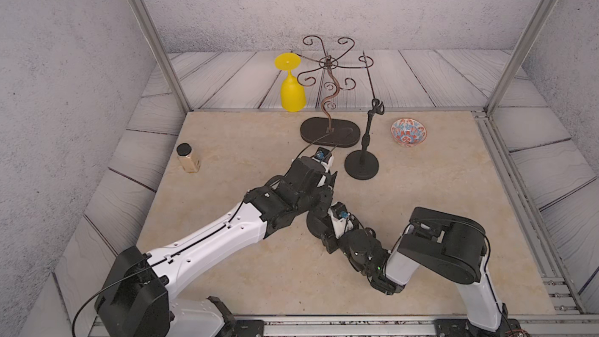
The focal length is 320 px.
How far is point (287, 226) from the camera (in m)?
0.596
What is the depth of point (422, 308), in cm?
79.4
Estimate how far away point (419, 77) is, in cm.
117.2
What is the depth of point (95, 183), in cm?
76.6
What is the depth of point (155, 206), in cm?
98.1
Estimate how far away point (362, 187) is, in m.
1.021
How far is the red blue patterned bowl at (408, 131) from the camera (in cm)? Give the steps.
Real size ≈ 11.8 cm
Edge pixels: (396, 119), (420, 143)
Size in pixels = √((420 - 396)² + (143 - 119)²) = 34 px
Depth = focal length × real size / size in pixels = 320 × 11.8 / 34 = 111.1 cm
